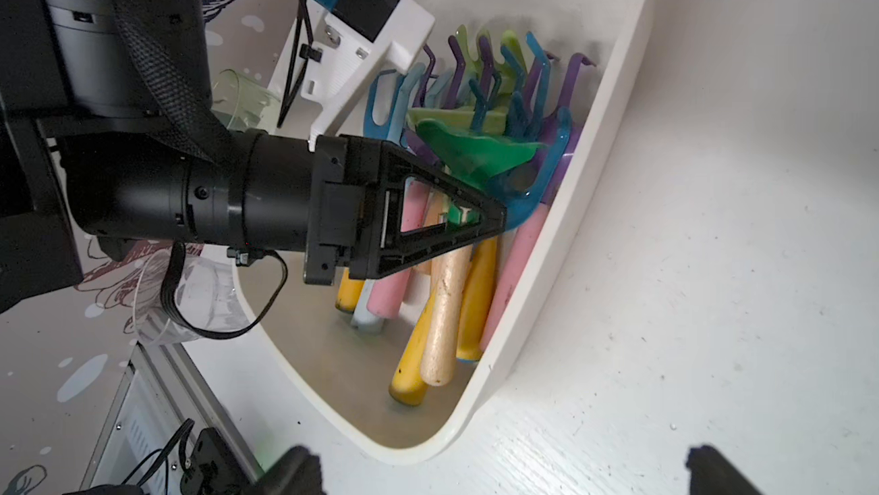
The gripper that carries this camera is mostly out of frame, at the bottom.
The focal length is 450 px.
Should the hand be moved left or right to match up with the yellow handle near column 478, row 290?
left
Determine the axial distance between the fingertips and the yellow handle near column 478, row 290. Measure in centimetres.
18.4 cm
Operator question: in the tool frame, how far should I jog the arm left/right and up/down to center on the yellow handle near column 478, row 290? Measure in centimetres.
left by 1.1 cm, then down by 9.0 cm
